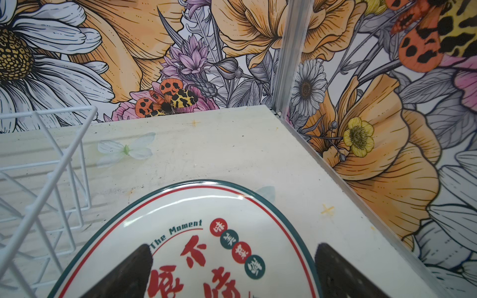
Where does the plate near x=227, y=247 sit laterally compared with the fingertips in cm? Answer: 0.4 cm to the left
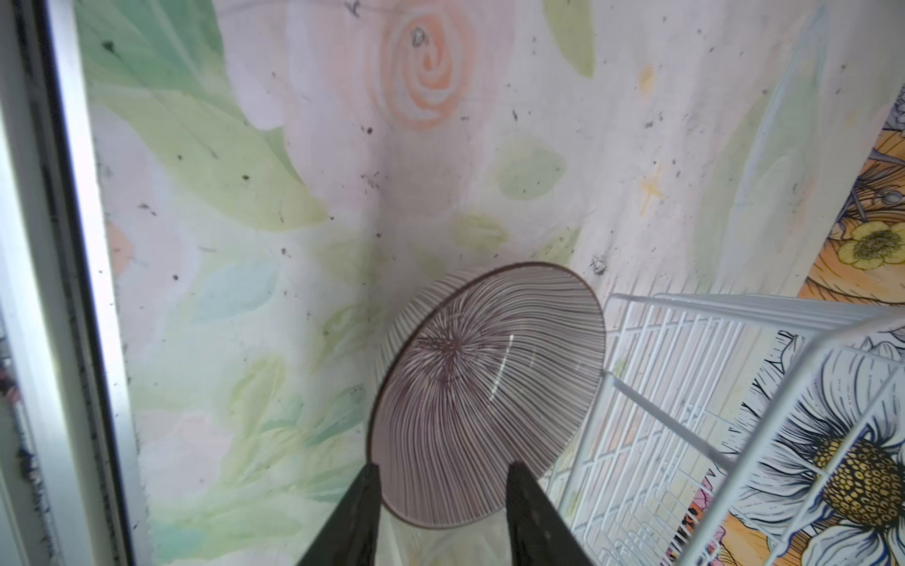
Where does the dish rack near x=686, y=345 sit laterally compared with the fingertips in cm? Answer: 24.3 cm to the right
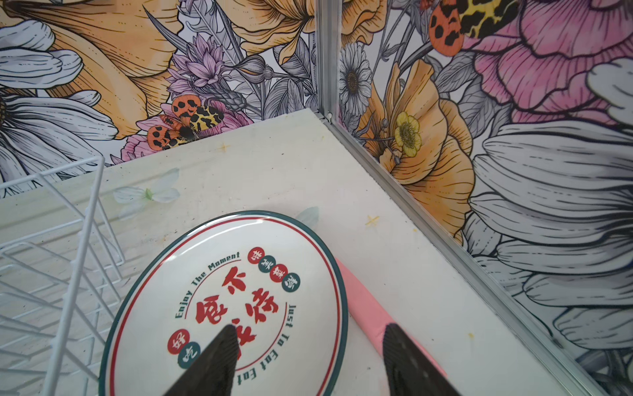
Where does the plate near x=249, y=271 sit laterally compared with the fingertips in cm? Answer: 6.0 cm to the left
